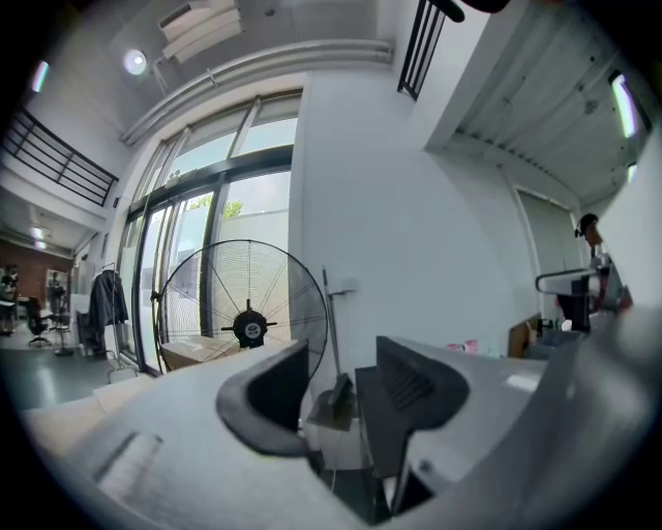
* **the point at (390, 251) camera range:** 0.97 m
* **the point at (372, 167) observed depth:** 1.08 m
* **depth at the point at (269, 179):** 1.45 m
* **the point at (369, 348) z-depth:** 0.87 m
